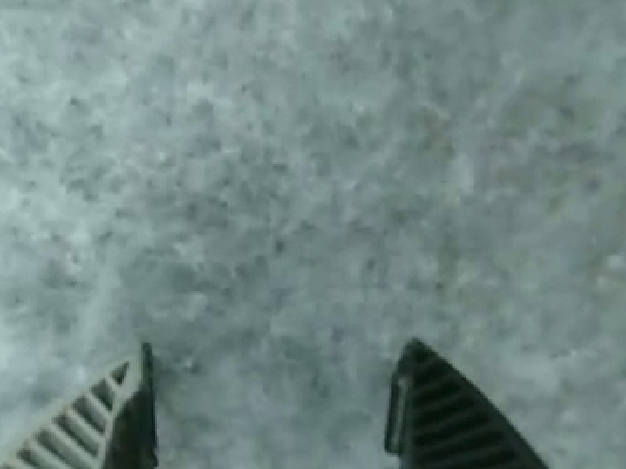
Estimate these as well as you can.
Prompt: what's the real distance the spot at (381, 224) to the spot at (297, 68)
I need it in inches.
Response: I'd say 1.0 inches.

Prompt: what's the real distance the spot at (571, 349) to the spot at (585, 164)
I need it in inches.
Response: I'd say 1.1 inches.

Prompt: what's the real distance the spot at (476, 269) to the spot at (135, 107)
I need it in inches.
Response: I'd say 2.1 inches.

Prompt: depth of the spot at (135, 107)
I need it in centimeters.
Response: I'd estimate 10.6 centimeters.

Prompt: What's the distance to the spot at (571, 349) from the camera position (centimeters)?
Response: About 12.2 centimeters from the camera.

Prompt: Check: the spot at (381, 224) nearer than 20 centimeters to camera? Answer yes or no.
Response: Yes.

